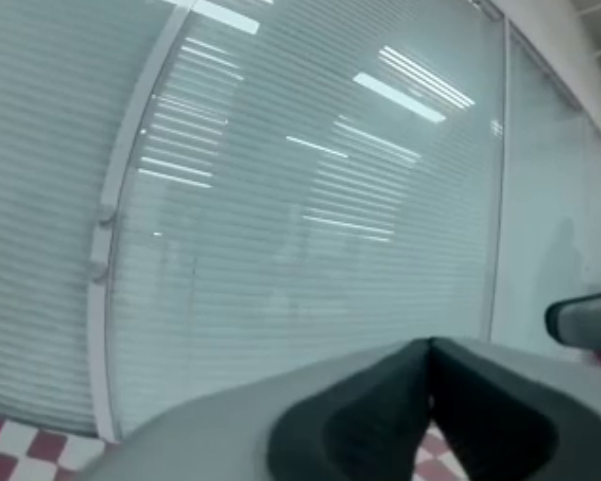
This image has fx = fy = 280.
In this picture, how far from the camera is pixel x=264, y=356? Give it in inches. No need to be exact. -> Estimated at 26in.
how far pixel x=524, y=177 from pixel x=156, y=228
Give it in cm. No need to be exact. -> My estimate is 130cm.
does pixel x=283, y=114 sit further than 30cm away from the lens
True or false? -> True.
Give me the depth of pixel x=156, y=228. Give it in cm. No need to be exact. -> It's about 57cm away.
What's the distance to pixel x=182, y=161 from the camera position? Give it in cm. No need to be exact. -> Close to 58cm.
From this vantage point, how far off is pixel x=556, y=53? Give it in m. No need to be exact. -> It's about 1.05m away.
